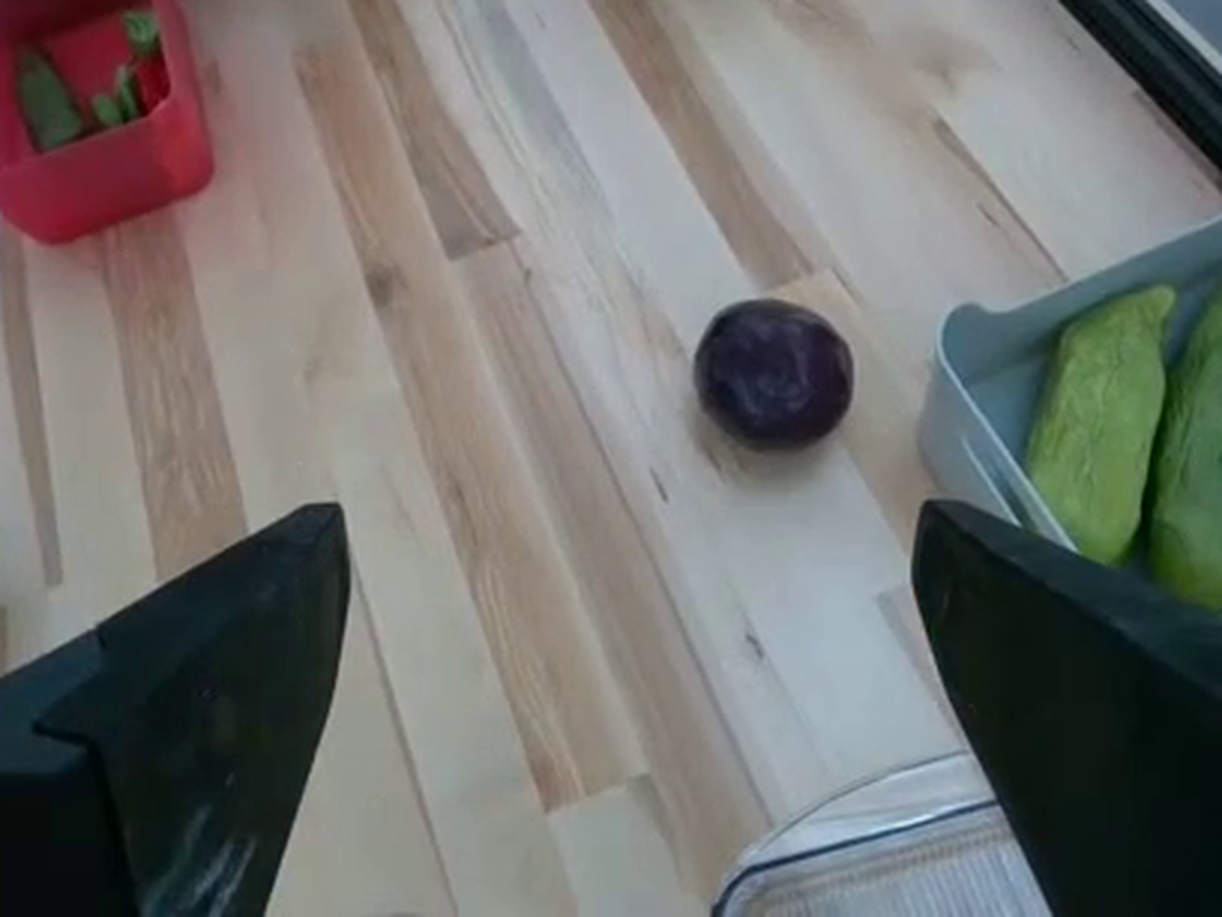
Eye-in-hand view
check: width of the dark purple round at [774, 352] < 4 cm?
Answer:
Nope.
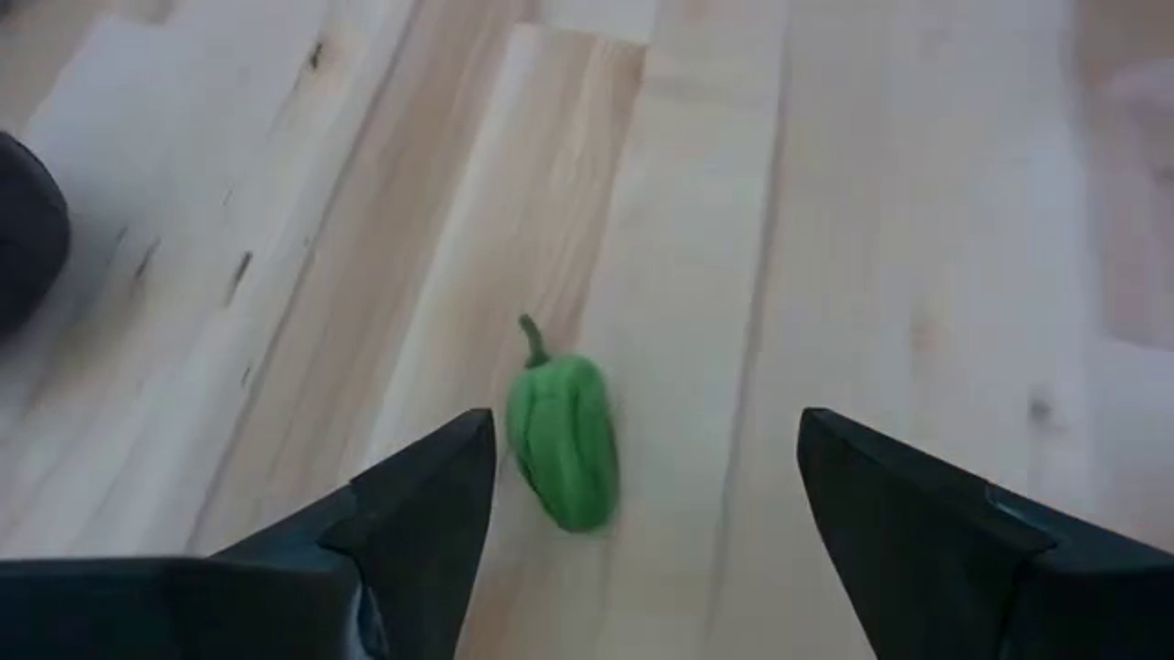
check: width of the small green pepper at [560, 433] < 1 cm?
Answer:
Nope.
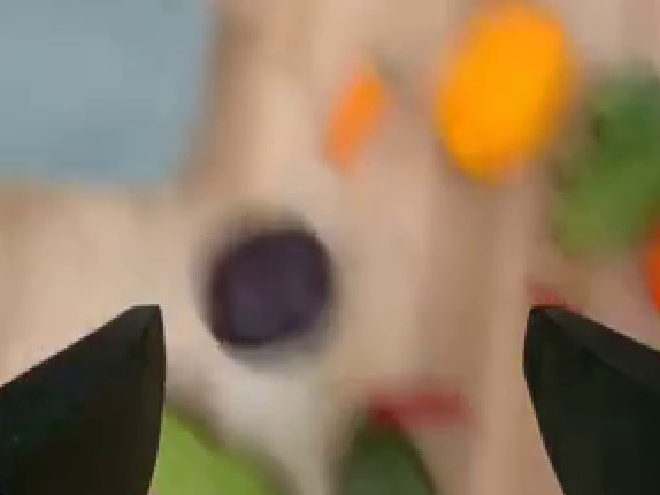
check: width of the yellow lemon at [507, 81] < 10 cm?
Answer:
Yep.
